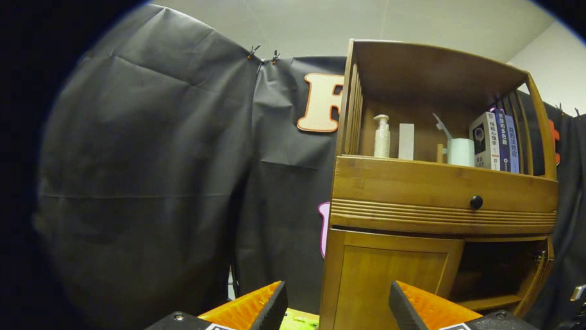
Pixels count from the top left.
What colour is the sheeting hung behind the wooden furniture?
The sheeting is black.
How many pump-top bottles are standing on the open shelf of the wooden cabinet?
Just one.
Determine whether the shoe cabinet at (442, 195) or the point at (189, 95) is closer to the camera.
The shoe cabinet at (442, 195).
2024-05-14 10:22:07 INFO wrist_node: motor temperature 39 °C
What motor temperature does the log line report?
The log line reports a motor temperature of 39 °C.
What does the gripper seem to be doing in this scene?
It seems to be facing a wooden cabinet with its jaws empty, perhaps about to reach for something there.
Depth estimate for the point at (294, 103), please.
38.7 inches.
